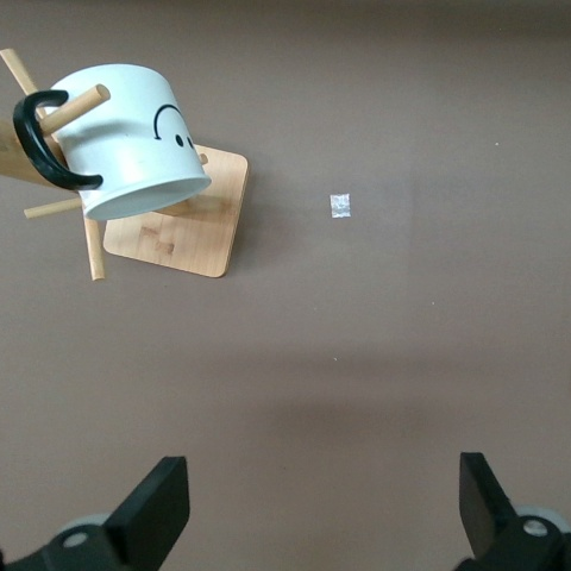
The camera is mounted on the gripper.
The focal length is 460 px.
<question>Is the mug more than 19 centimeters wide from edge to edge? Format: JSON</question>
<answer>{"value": false}</answer>
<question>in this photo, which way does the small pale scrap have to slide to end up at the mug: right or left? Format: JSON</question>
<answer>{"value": "left"}</answer>
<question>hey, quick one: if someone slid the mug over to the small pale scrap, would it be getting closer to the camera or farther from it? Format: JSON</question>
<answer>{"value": "farther"}</answer>
